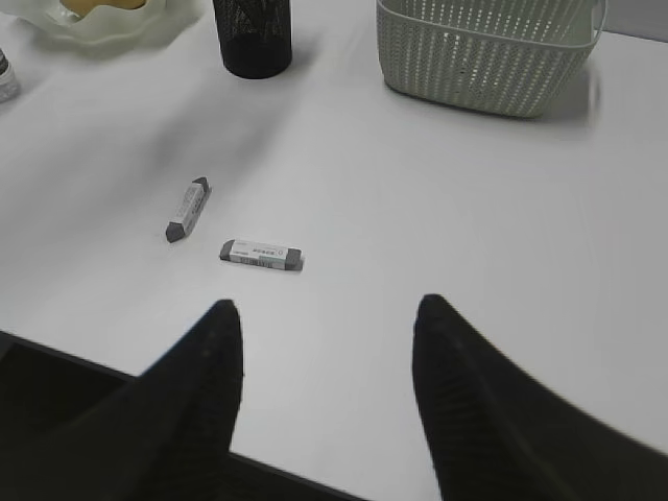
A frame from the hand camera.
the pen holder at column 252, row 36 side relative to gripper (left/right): Left.
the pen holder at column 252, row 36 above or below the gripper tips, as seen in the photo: Above.
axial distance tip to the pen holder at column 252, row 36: 43.5 cm.
